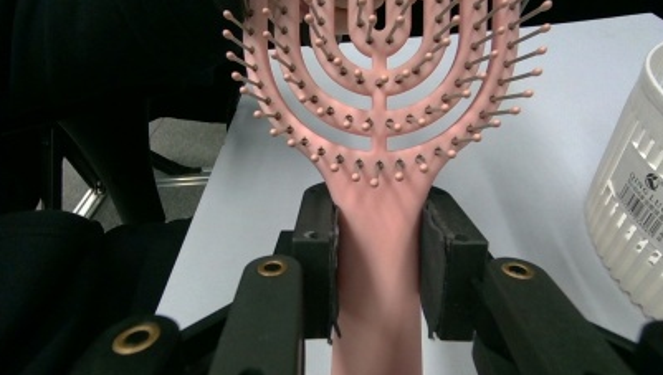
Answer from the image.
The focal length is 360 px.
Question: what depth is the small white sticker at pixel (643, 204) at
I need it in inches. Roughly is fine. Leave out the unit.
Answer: 6

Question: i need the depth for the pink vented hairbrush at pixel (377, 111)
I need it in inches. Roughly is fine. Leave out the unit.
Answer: 3

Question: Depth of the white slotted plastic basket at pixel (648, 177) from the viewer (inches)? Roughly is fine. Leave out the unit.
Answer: 6

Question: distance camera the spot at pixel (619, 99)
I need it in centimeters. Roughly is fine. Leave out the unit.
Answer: 32

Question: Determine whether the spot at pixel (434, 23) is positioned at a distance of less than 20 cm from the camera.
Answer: Yes.

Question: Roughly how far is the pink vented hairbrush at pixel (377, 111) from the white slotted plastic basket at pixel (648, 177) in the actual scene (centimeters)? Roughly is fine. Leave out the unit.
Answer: 16

